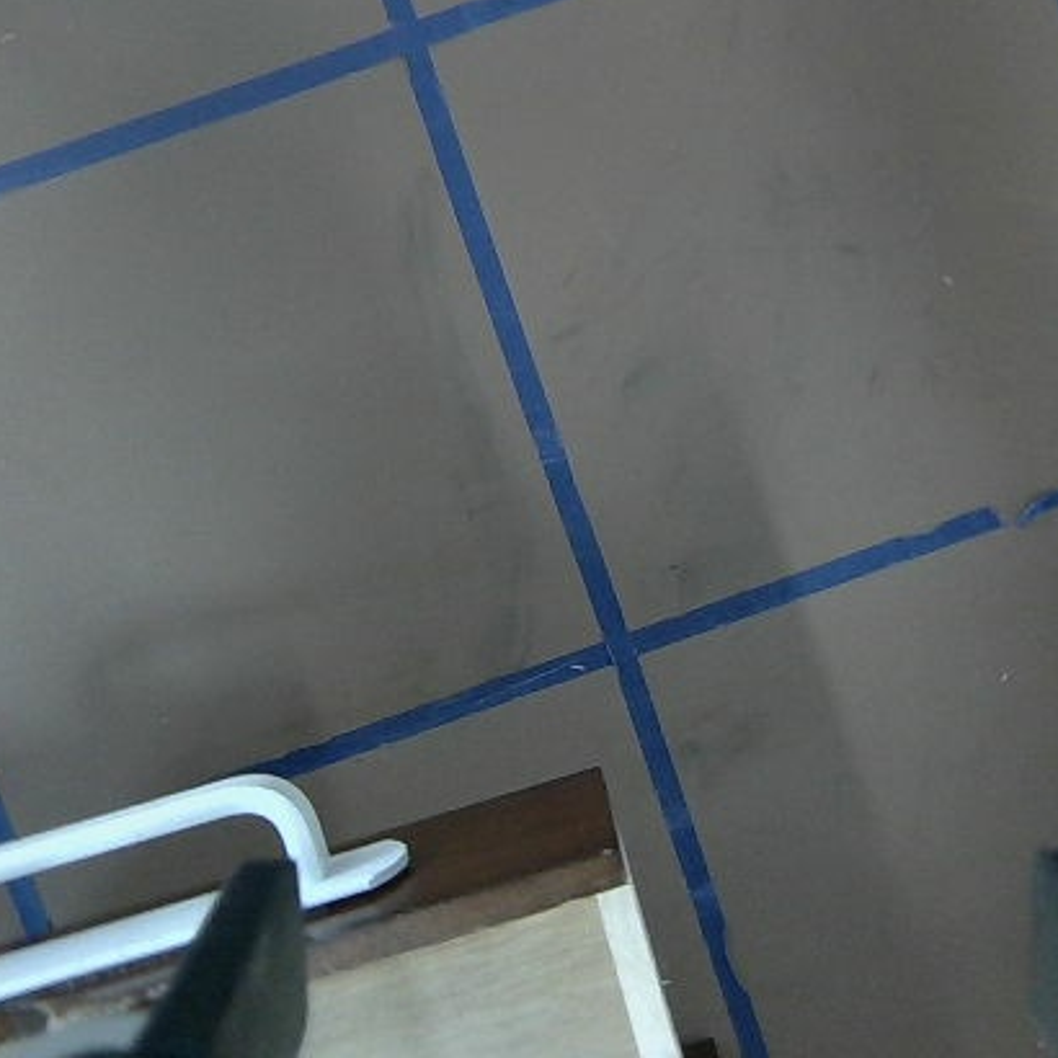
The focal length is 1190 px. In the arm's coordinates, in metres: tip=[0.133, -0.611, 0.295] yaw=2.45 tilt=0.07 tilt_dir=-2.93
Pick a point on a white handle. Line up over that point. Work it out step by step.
White handle: pixel (267, 798)
Spot straight below the gripper: (569, 564)
Offset right in the picture ≈ -0.084 m
Offset up in the picture ≈ -0.037 m
Picture right, in the arm's axes = (cos(yaw), sin(yaw)) = (cos(2.45), sin(2.45)) = (-0.770, 0.638)
Picture up, in the arm's axes = (-sin(yaw), cos(yaw)) = (-0.638, -0.770)
Move = offset right × picture right + offset up × picture up = -0.084 × (-0.770, 0.638) + (-0.037) × (-0.638, -0.770) = (0.088, -0.025) m
Target = tip + move = (0.133, -0.611) + (0.088, -0.025) = (0.221, -0.636) m
Length of the move = √(0.088² + (-0.025)²) = 0.091 m
Lined up already (within 0.02 m)? 0.091 ≥ 0.02, so no
